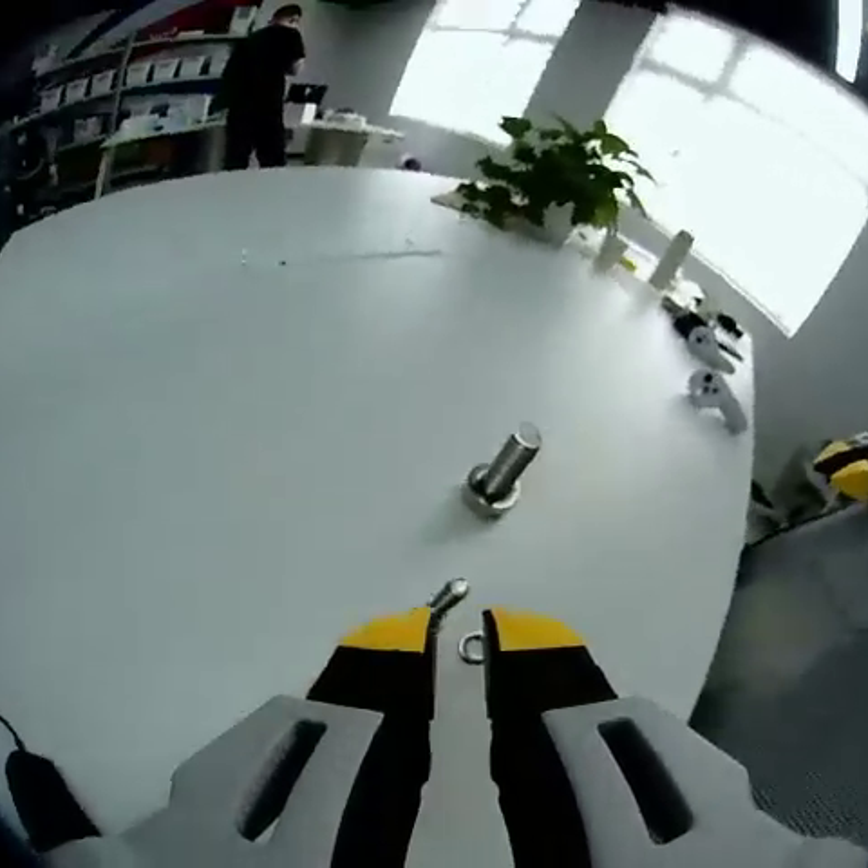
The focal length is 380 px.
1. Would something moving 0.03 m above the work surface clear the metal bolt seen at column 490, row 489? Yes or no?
No
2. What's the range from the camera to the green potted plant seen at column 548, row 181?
Roughly 0.710 m.
